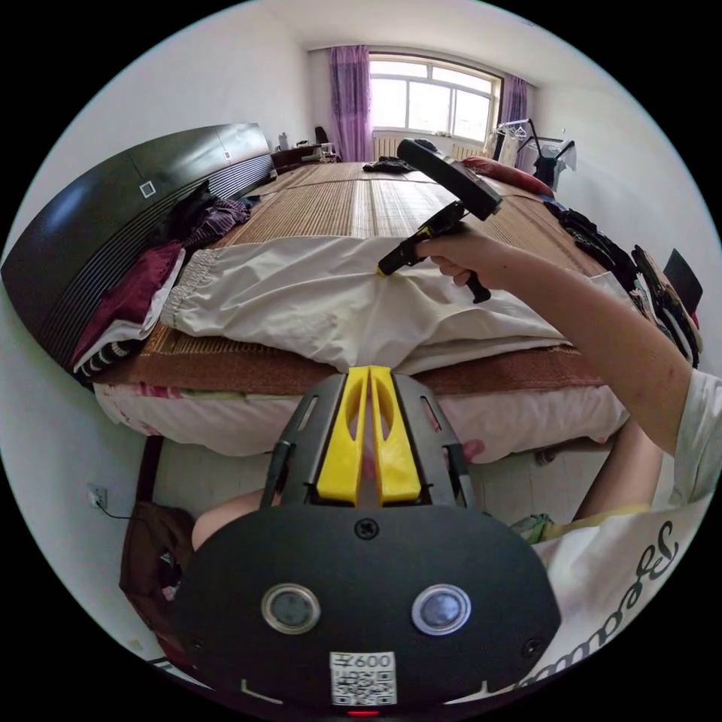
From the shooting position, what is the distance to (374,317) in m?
0.425

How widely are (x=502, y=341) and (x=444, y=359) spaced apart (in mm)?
153

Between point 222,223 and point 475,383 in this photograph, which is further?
point 222,223

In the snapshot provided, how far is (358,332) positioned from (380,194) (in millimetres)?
1090

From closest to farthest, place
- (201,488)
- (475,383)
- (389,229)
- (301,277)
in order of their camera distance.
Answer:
(475,383), (301,277), (389,229), (201,488)

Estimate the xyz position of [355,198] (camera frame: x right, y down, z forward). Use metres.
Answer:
(-0.051, -0.926, 0.948)

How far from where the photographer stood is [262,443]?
1.494 ft

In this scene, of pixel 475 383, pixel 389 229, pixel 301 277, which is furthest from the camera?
pixel 389 229

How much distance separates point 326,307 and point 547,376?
0.522m

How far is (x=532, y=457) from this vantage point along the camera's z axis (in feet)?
3.411

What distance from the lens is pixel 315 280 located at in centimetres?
46.8

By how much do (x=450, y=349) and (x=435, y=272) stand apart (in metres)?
0.238

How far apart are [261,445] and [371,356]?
35.5cm

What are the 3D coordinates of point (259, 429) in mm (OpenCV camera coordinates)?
(-230, 137, 421)

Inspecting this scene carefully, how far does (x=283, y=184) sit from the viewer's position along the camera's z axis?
4.402ft

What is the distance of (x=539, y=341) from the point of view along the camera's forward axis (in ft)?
1.303

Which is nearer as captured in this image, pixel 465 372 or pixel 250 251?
pixel 465 372

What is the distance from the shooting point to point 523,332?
390 millimetres

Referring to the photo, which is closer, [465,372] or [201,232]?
[465,372]

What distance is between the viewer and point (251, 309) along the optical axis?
0.413 m

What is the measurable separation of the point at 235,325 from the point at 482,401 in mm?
535

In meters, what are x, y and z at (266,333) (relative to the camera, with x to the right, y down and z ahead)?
(-0.193, -0.066, 0.389)

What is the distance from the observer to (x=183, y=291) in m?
0.438
